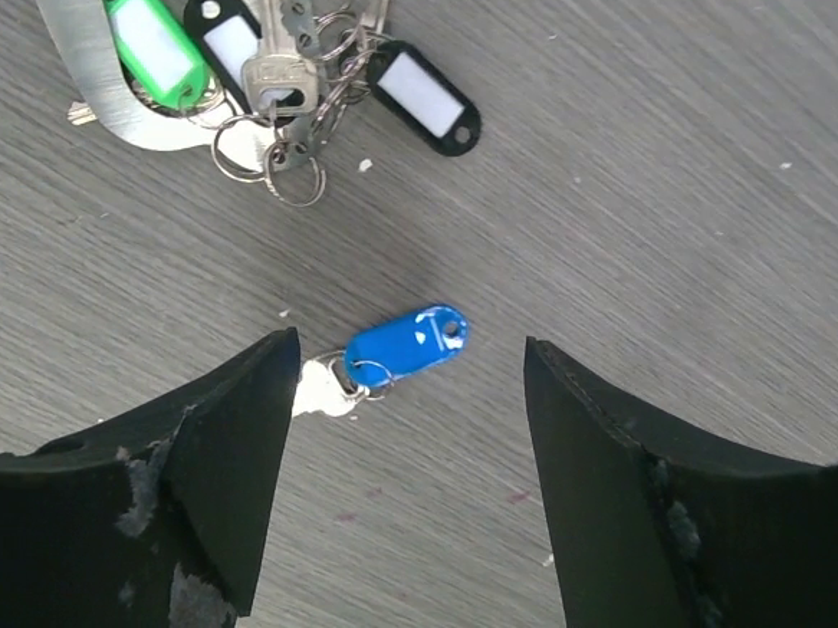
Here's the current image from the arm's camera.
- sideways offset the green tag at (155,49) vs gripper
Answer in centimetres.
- 8.3 cm to the left
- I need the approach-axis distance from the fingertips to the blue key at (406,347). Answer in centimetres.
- 3.5 cm
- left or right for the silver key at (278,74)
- Left
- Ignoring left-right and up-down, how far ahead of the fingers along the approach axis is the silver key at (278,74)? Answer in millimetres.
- 94 mm
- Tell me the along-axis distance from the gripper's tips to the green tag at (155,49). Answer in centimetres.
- 9.1 cm
